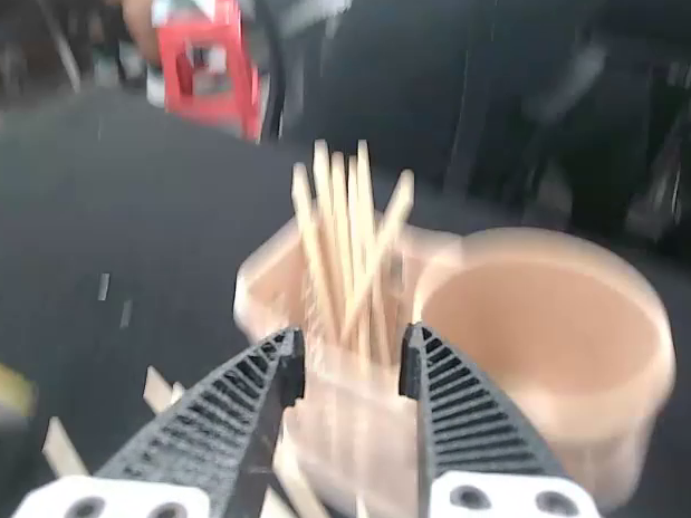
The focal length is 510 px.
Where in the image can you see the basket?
[259, 296]

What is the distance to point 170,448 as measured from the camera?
85 millimetres

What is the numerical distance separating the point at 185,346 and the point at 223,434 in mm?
284

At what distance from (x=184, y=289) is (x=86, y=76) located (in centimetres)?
170.6

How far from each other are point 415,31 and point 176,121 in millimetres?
307

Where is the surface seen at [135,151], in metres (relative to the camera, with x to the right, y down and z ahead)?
(-0.211, -0.108, 0.506)

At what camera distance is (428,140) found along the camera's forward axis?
731 mm

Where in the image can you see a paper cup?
[544,312]

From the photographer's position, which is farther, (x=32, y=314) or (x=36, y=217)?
(x=36, y=217)

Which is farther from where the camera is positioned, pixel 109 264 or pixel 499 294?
pixel 109 264

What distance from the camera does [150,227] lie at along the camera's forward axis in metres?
0.436

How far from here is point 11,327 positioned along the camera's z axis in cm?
36.8

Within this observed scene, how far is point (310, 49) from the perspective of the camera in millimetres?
754

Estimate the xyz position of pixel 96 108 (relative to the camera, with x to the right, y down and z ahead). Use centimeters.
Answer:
(-27.8, -16.8, 56.0)

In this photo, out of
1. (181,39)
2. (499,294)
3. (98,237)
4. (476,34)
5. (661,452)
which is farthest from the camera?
(181,39)

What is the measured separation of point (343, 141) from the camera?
0.794 m

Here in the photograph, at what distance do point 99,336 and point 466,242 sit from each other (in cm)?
28.7

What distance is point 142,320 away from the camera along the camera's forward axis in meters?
0.370

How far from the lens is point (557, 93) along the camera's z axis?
2.531 feet
